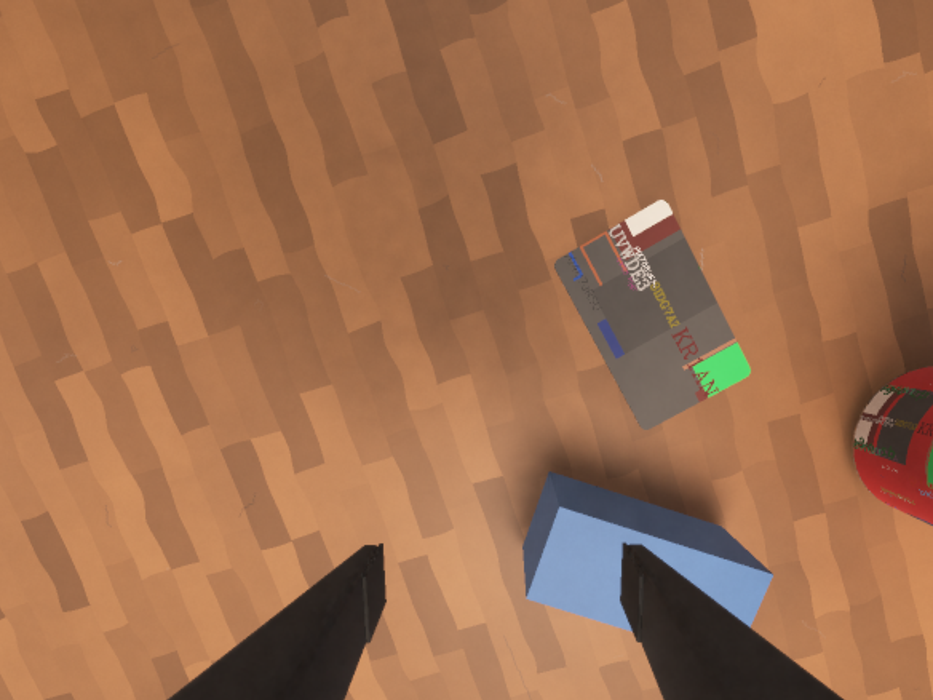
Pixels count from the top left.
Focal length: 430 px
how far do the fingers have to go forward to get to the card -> 3.2 inches ahead.
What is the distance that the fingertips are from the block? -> approx 2.2 inches
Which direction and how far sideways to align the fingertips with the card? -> Roughly 2.6 inches to the right.
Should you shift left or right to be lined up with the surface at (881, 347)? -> Right for the surface at (881, 347).
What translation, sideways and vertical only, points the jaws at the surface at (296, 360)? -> 3.7 inches to the left and 1.9 inches up, then it's aligned.
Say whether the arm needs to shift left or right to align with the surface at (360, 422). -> Left, no doubt.
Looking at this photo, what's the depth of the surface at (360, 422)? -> Close to 7.7 inches.
